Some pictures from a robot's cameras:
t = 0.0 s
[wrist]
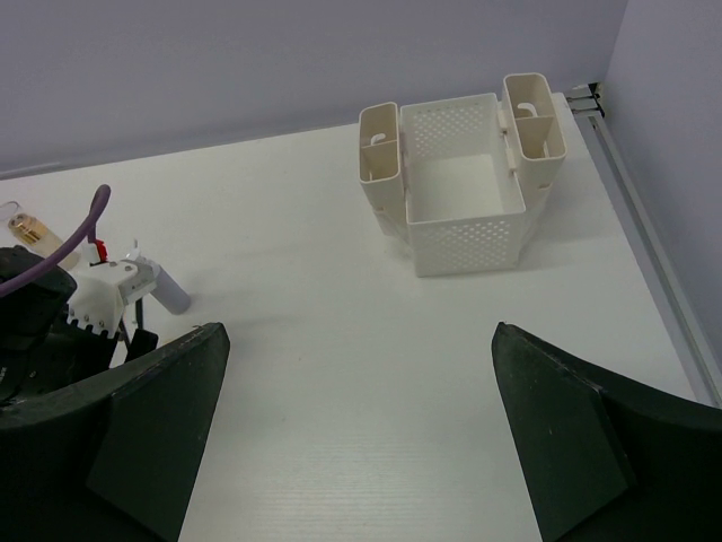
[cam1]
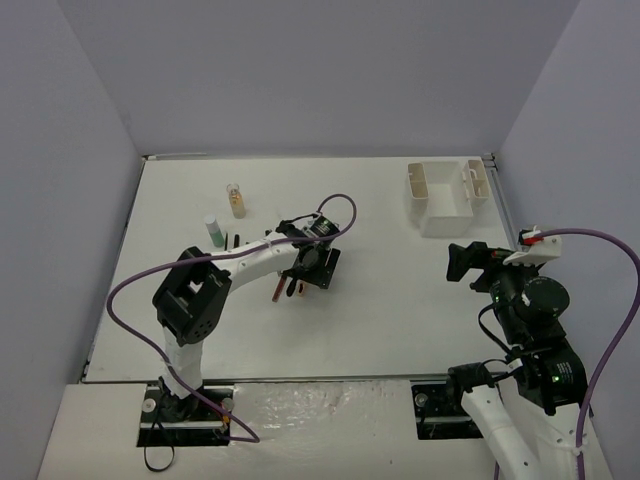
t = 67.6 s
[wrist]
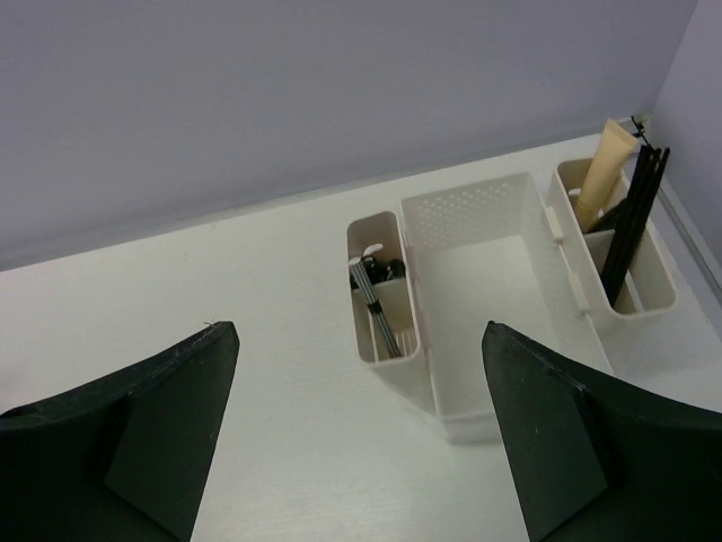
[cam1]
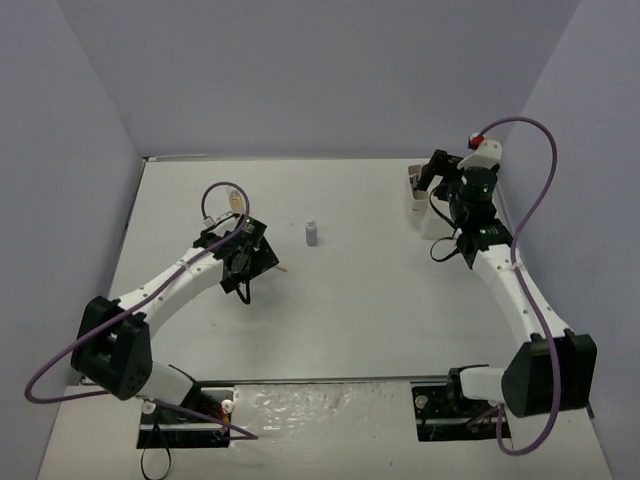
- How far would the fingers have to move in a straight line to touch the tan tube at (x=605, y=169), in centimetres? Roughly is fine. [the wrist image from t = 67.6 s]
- around 26cm
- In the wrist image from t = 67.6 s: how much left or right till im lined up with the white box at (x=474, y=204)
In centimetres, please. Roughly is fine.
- right by 11cm
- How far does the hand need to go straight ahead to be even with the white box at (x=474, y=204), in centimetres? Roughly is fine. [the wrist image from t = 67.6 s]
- around 24cm
